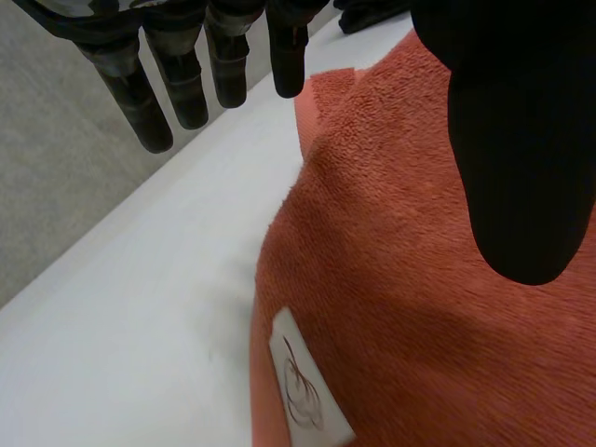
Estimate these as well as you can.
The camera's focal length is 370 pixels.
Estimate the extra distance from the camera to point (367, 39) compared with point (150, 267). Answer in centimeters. 20.6 cm
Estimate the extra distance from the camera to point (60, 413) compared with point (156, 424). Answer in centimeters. 5.3 cm
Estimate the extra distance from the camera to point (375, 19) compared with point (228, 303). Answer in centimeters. 34.1 cm
